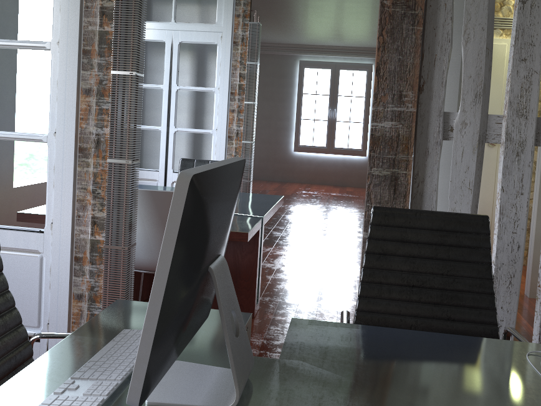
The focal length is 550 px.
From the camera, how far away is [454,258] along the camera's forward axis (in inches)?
77.7

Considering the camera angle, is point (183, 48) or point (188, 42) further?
point (183, 48)

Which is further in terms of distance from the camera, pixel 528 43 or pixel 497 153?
pixel 497 153

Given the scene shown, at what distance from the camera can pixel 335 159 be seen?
473 inches

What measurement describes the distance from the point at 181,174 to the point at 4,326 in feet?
2.92

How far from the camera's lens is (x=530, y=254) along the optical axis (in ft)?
15.0

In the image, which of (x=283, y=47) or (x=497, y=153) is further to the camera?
(x=283, y=47)

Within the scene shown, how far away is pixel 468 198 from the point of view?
7.48 ft

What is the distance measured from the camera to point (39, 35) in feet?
8.33

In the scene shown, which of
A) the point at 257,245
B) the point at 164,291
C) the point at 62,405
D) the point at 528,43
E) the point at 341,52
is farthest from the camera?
the point at 341,52

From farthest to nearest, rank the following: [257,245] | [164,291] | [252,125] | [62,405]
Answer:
[252,125]
[257,245]
[62,405]
[164,291]

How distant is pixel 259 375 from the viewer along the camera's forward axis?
129 centimetres

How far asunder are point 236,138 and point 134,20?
320cm

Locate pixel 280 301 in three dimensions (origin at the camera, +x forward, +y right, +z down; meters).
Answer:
(4.12, 0.07, 0.72)

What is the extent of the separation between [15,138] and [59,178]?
29cm

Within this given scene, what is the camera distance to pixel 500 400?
4.05 feet

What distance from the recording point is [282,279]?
184 inches

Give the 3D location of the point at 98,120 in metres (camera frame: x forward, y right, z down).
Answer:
(2.51, -0.79, -0.38)

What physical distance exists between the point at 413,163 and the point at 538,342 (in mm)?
902

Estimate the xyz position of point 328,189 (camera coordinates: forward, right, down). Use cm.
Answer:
(1122, 119, -27)

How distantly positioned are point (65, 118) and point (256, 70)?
318cm

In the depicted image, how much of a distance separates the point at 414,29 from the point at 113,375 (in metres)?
1.70

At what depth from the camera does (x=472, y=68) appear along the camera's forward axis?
7.23 ft
